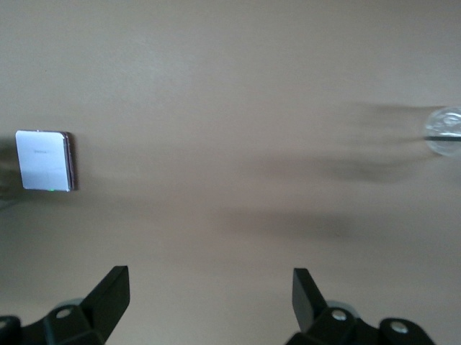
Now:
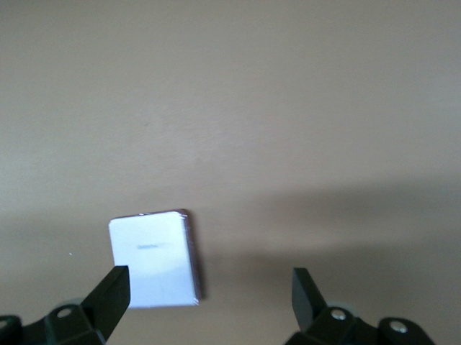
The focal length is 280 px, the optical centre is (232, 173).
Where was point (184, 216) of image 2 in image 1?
[66, 137]
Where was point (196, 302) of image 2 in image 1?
[70, 190]
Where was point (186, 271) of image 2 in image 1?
[64, 170]
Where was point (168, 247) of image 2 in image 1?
[53, 154]
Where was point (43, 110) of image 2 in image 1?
out of view
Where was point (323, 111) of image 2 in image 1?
[161, 85]
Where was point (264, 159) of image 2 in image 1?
[122, 109]
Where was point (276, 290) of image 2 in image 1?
[121, 191]
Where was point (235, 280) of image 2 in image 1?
[97, 182]
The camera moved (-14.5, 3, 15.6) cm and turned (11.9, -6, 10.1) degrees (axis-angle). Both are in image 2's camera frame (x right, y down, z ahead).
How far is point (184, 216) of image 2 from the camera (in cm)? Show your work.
Same point in image 1: (66, 137)
Lens distortion: small
With the camera's turn undone = (66, 137) rotated by (-11.9, 6, -10.1) degrees = (104, 221)
Shift in x = 104 - 184 = -80 px
Pixels from centre = 104 - 232 = -128 px
Depth = (focal length × move right - pixels from centre × move ahead) / shift = (280 × (-14.5) - (-128) × 15.6) / (-80) = (-4060 - (-1996.8)) / (-80) = -2063.2 / (-80) = 25.8 cm
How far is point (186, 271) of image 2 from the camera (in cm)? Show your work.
Same point in image 1: (64, 170)
Lens distortion: small
With the camera's turn undone = (64, 170) rotated by (-11.9, 6, -10.1) degrees = (104, 254)
Shift in x = 104 - 186 = -82 px
Pixels from centre = 104 - 232 = -128 px
Depth = (focal length × move right - pixels from centre × move ahead) / shift = (280 × (-14.5) - (-128) × 15.6) / (-82) = (-4060 - (-1996.8)) / (-82) = -2063.2 / (-82) = 25.2 cm
